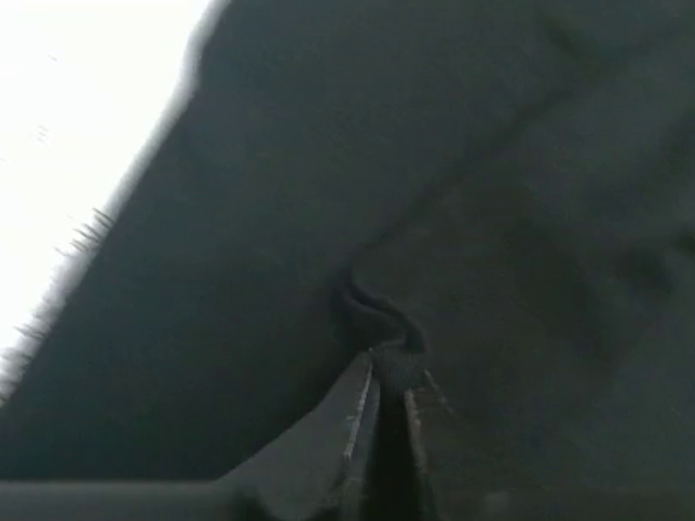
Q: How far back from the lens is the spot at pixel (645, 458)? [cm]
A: 18.8
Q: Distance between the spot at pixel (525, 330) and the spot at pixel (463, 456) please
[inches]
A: 3.6
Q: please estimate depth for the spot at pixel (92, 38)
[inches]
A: 6.1
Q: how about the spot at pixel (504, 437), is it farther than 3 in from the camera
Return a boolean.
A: true
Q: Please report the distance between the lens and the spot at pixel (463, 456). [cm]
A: 8.7
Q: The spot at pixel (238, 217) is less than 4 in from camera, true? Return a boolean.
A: false
